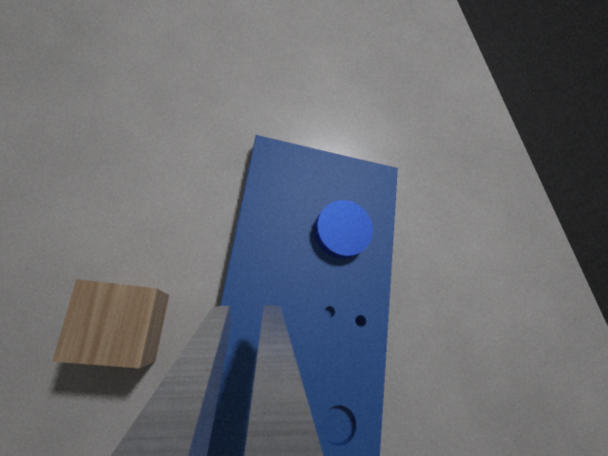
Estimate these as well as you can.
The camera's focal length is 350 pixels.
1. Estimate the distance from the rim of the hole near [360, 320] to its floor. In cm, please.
1.0
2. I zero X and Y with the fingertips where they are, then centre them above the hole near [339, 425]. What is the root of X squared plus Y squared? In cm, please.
6.2
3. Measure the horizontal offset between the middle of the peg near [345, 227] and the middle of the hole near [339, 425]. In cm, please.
8.6
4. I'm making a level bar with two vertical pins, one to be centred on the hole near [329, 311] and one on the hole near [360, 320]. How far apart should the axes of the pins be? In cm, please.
1.6
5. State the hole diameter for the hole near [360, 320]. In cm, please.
0.6
